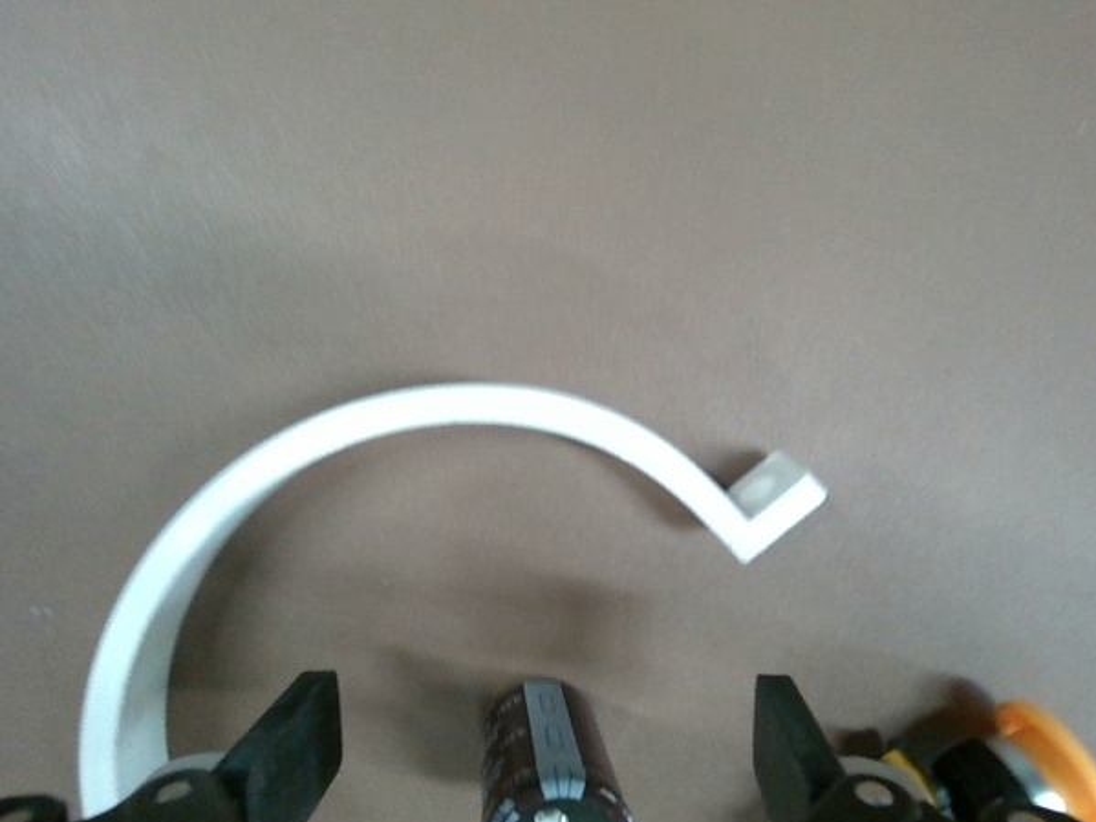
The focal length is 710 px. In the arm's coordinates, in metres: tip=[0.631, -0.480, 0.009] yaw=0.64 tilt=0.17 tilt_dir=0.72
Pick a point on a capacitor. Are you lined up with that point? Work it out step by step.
Capacitor: pixel (555, 789)
Where the gripper would land: (546, 715)
Offset right in the image ~ -0.002 m
Offset up in the image ~ 0.001 m
Image right, in the arm's axes = (cos(yaw), sin(yaw)) = (cos(0.64), sin(0.64)) = (0.802, 0.597)
Image up, in the arm's axes = (-sin(yaw), cos(yaw)) = (-0.597, 0.802)
Move = offset right * image right + offset up * image up = -0.002 * (0.802, 0.597) + 0.001 * (-0.597, 0.802) = (-0.002, 0.000) m
Target = tip + move = (0.631, -0.480) + (-0.002, 0.000) = (0.629, -0.480) m
Distance to move = sqrt((-0.002)**2 + 0.000**2) = 0.002 m
Lined up (within 0.02 m)? 0.002 < 0.02, so yes
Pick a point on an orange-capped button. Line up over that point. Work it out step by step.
Orange-capped button: pixel (1047, 778)
Where the gripper would land: (546, 715)
Offset right in the image ~ 0.123 m
Offset up in the image ~ -0.024 m
Image right, in the arm's axes = (cos(yaw), sin(yaw)) = (cos(0.64), sin(0.64)) = (0.802, 0.597)
Image up, in the arm's axes = (-sin(yaw), cos(yaw)) = (-0.597, 0.802)
Move = offset right * image right + offset up * image up = 0.123 * (0.802, 0.597) + (-0.024) * (-0.597, 0.802) = (0.113, 0.054) m
Target = tip + move = (0.631, -0.480) + (0.113, 0.054) = (0.744, -0.426) m
Distance to move = sqrt(0.113**2 + 0.054**2) = 0.125 m
Lined up before the move (within 0.02 m)? 0.125 >= 0.02, so no
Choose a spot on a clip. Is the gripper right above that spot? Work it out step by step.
Clip: pixel (350, 427)
Where the gripper would land: (546, 715)
Offset right in the image ~ -0.039 m
Offset up in the image ~ 0.069 m
Image right, in the arm's axes = (cos(yaw), sin(yaw)) = (cos(0.64), sin(0.64)) = (0.802, 0.597)
Image up, in the arm's axes = (-sin(yaw), cos(yaw)) = (-0.597, 0.802)
Move = offset right * image right + offset up * image up = -0.039 * (0.802, 0.597) + 0.069 * (-0.597, 0.802) = (-0.072, 0.032) m
Target = tip + move = (0.631, -0.480) + (-0.072, 0.032) = (0.559, -0.448) m
Distance to move = sqrt((-0.072)**2 + 0.032**2) = 0.079 m
Lined up (within 0.02 m)? 0.079 >= 0.02, so no
